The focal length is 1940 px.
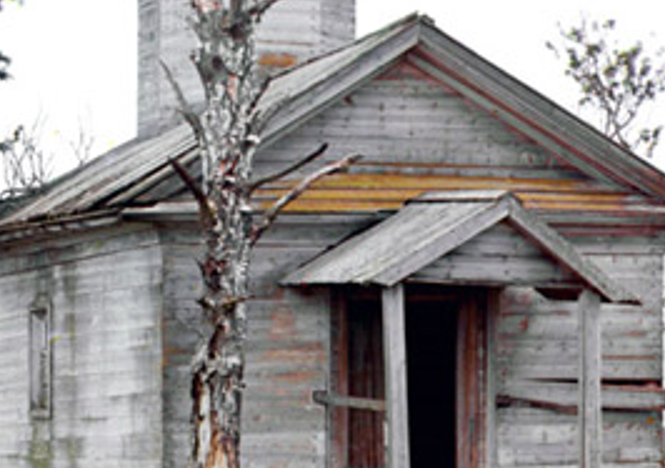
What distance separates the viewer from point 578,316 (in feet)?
70.9

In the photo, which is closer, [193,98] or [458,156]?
[458,156]

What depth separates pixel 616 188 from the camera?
77.7 feet

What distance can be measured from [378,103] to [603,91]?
12.8m

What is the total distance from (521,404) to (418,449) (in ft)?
6.77

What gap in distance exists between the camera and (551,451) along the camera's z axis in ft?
75.1

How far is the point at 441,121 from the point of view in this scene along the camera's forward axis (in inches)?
915

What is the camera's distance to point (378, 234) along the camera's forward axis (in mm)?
21376

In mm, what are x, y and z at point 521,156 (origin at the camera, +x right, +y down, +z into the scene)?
(2283, -937, 23497)

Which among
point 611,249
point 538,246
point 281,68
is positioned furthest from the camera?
point 281,68

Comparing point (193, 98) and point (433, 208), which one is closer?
point (433, 208)

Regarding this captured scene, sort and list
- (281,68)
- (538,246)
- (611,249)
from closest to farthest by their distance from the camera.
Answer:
(538,246) < (611,249) < (281,68)

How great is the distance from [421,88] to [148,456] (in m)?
5.44

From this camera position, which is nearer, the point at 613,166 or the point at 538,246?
the point at 538,246

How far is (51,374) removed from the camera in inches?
956

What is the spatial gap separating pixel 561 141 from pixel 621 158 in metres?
0.77

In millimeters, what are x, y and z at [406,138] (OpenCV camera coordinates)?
(877, -1129, 23087)

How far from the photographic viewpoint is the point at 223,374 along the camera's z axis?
1996 cm

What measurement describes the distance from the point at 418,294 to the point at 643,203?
3.20 meters

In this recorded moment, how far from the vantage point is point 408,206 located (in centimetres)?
2222

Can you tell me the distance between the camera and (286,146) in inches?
889

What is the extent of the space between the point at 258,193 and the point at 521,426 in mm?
4121

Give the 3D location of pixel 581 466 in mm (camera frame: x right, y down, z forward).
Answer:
(2551, 2384, 19943)
